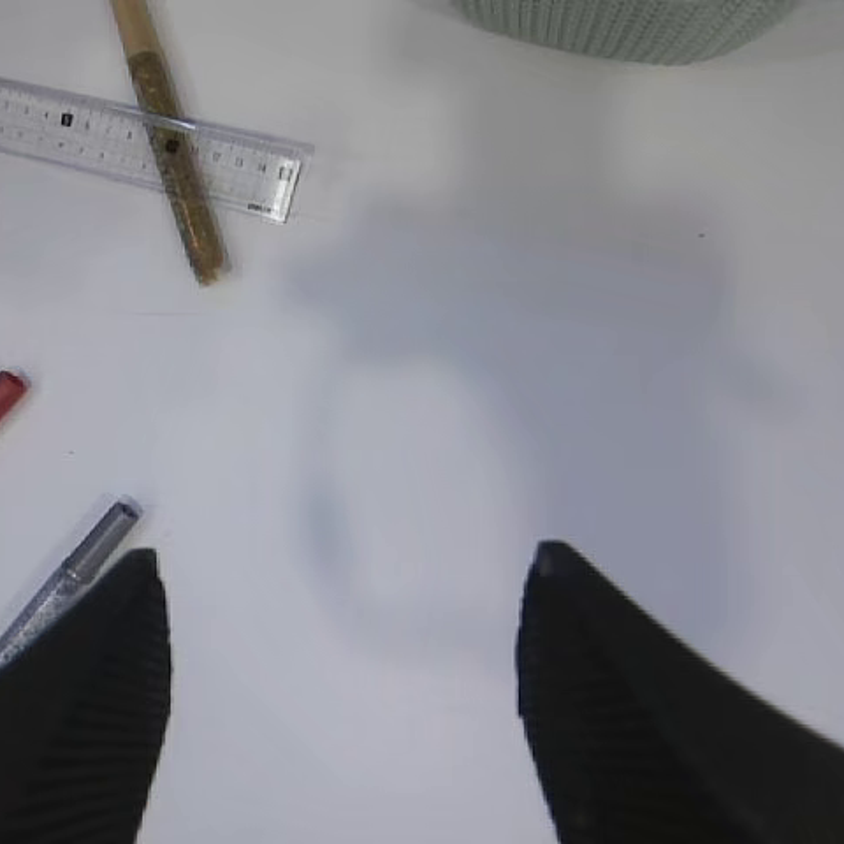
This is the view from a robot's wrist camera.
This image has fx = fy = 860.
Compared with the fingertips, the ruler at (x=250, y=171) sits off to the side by 3.0 cm left.
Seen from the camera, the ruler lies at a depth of 34.1 cm.
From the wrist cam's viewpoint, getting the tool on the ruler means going up.
